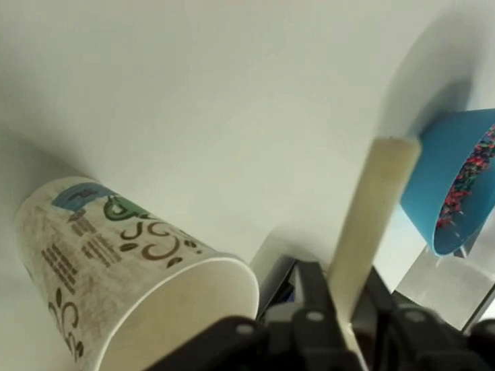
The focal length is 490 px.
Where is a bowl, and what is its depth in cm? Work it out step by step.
Location: (451, 137)
Edge pixels: (425, 238), (490, 108)
Span in the image = sqrt((490 - 425)^2 + (238 - 108)^2) = 145 px
True span ≈ 14.3 cm
Depth = focal length * true span / span in the image = 490 * 14.3 / 145 = 48.3 cm
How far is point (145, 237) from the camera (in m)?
0.211
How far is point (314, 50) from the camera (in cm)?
34.1
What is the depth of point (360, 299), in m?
0.153
